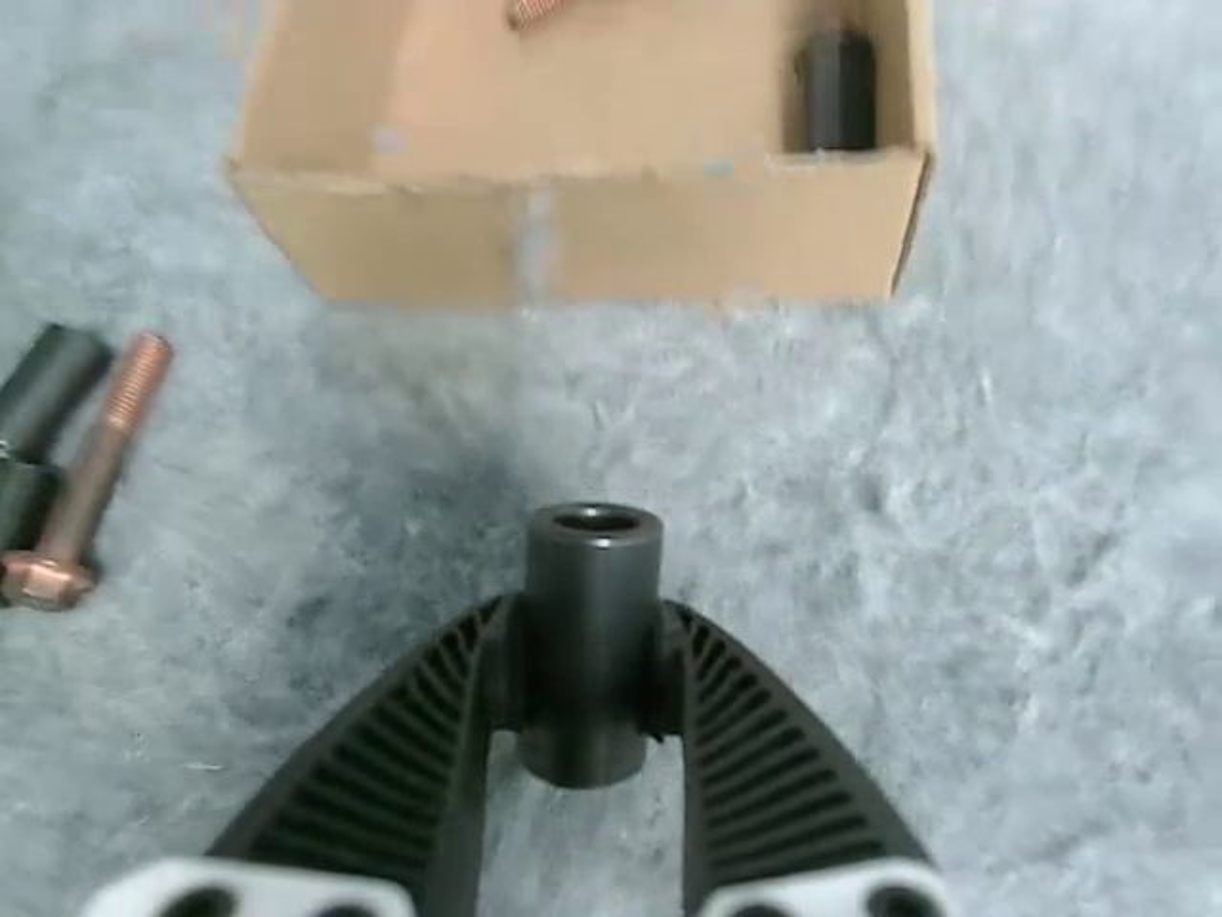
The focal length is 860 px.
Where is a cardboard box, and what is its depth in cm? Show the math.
Pixel: (571, 230)
Endpoints: (233, 154), (934, 154)
Apparent size = 934 − 233 = 701 px
Real size ≈ 14.6 cm
Distance from the camera = focal length × real size ÷ apparent size = 860 × 14.6 ÷ 701 = 17.9 cm
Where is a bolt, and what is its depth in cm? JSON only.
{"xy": [86, 478], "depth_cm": 21.2}
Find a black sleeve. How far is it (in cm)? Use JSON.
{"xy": [592, 572], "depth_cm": 11.5}
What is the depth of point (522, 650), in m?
0.122
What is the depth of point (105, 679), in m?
0.198
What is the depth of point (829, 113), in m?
0.214
